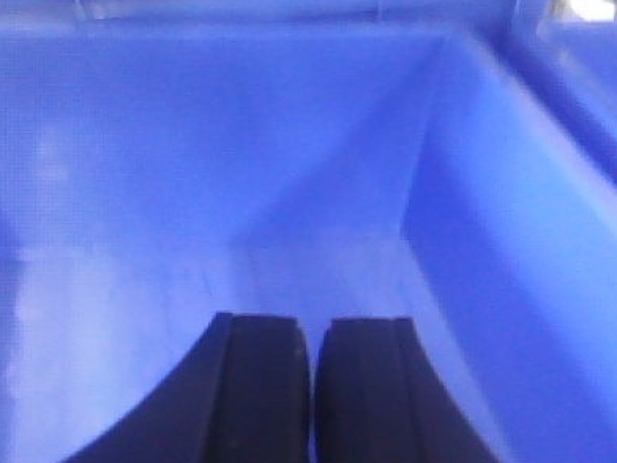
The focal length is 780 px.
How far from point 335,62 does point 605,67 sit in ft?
0.643

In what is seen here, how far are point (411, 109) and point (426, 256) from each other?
0.336 feet

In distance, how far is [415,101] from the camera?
51.7cm

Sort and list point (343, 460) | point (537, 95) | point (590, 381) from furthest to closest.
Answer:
1. point (537, 95)
2. point (590, 381)
3. point (343, 460)

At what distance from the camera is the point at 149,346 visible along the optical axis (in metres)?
0.476

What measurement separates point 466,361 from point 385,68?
0.628 feet

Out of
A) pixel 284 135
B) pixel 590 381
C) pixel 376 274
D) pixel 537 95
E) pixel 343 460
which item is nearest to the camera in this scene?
pixel 343 460

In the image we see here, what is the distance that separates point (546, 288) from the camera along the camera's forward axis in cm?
40.3

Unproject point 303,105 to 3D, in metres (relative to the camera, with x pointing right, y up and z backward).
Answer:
(-0.003, 0.082, -0.502)

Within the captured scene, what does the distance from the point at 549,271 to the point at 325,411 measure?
32.4cm

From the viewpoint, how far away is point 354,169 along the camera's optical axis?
0.540m

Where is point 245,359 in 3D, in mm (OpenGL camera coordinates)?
(-8, -17, -103)

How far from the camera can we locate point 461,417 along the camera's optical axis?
95 millimetres

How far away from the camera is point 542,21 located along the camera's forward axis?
0.524 metres

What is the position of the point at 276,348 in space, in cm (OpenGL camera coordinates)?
(-0.4, -1.6, -10.5)

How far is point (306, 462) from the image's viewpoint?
88mm

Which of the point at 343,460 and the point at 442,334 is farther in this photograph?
the point at 442,334

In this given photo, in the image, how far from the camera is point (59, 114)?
1.538 feet

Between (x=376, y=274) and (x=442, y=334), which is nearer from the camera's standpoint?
(x=442, y=334)

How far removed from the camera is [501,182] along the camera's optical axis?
1.439 feet

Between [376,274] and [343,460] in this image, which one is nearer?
[343,460]

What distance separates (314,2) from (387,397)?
0.420 meters
